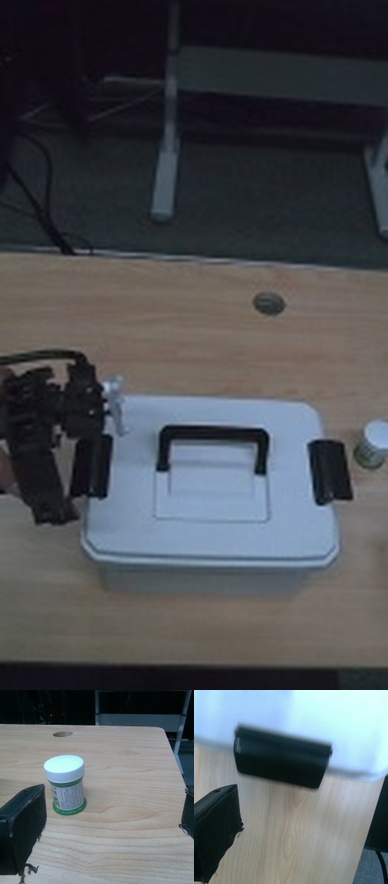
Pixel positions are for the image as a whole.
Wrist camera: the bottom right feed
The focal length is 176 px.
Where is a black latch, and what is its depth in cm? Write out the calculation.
Pixel: (280, 758)
Edges: (233, 748), (326, 767)
Size in the image = √((326 − 233)² + (767 − 748)²) = 95 px
True size ≈ 6.8 cm
Depth = focal length × true size / size in the image = 176 × 6.8 / 95 = 12.6 cm
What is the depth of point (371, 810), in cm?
28.3
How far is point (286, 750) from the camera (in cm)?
12.4
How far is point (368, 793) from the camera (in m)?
0.277
